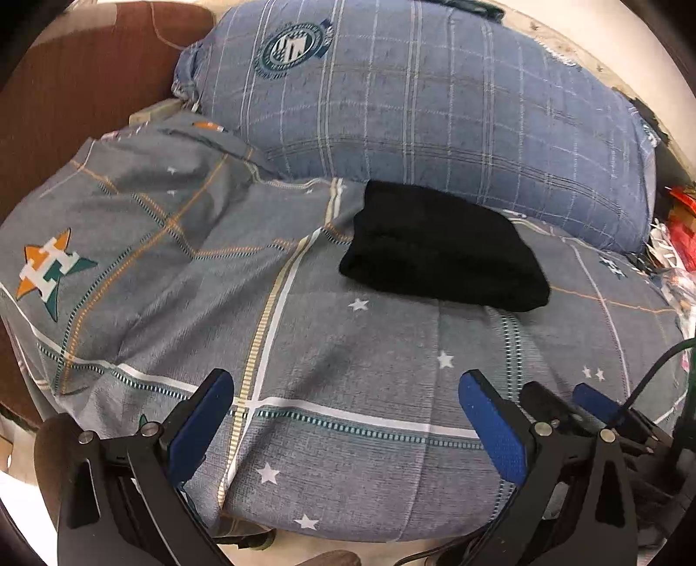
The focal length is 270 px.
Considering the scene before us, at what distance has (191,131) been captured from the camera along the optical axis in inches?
14.04

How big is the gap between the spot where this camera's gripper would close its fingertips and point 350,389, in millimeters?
65

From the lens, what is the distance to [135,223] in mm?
231

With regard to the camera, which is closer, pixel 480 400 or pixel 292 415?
pixel 480 400

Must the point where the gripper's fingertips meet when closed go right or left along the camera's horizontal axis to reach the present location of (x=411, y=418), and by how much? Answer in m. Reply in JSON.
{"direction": "right", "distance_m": 0.047}

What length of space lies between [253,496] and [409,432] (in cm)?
11.7

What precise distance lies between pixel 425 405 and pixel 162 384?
21.5cm

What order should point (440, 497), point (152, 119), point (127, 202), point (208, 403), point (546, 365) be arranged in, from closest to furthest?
point (208, 403) < point (440, 497) < point (546, 365) < point (127, 202) < point (152, 119)

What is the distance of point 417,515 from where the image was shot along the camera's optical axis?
0.428ft

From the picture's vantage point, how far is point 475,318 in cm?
23.6

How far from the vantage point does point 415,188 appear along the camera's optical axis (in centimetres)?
27.7

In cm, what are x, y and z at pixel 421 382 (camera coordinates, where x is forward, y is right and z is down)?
(19.1, 5.7, 7.1)

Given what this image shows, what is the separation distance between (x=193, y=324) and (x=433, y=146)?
475mm

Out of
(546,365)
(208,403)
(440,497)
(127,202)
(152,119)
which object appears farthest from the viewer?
(152,119)

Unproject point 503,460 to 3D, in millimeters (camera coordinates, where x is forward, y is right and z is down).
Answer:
(60, 49, 53)

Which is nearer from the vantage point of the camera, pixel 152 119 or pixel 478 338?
pixel 478 338

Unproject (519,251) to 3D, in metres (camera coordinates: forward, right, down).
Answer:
(0.232, 0.178, -0.040)

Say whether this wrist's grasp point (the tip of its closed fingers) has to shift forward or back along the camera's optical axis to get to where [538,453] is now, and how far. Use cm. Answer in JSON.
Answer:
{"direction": "back", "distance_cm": 8.0}

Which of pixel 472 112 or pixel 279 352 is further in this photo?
pixel 472 112

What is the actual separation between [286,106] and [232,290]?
39.1 cm

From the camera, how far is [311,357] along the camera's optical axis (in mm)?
199

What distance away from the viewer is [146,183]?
0.252 m

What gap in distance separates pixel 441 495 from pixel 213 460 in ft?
0.533

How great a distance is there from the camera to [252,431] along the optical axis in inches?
6.21

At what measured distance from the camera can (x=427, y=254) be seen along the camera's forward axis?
221 mm

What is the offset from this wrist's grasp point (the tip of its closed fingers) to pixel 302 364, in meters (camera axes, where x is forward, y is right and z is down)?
(0.065, -0.033, 0.021)

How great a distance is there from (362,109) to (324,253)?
31.9 cm
